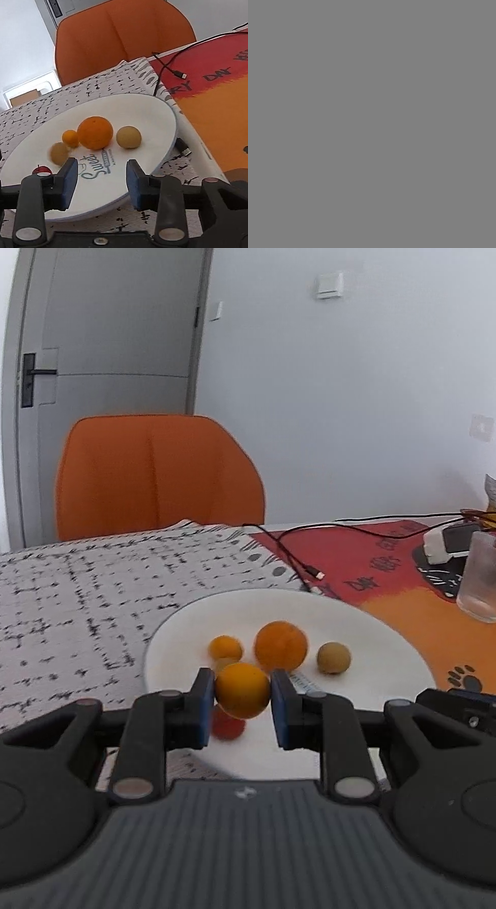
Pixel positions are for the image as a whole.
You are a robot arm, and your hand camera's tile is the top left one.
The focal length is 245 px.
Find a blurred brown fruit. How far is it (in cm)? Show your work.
Location: (59, 152)
Opposite edges: (52, 162), (65, 144)
Apparent span = sqrt((65 - 52)^2 + (162 - 144)^2) = 22 px
Actual span: about 2.8 cm
Distance from the camera = focal length * actual span / apparent span = 245 * 2.8 / 22 = 31.2 cm
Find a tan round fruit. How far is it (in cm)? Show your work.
Location: (128, 136)
Opposite edges: (116, 137), (141, 137)
Apparent span = 141 - 116 = 25 px
Actual span: about 2.8 cm
Distance from the camera = focal length * actual span / apparent span = 245 * 2.8 / 25 = 27.4 cm
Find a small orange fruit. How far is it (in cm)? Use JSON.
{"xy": [70, 137], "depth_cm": 30.9}
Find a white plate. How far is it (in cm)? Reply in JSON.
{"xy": [145, 118], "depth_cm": 28.0}
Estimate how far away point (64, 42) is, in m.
0.772
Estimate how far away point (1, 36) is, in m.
1.672
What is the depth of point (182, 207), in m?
0.070
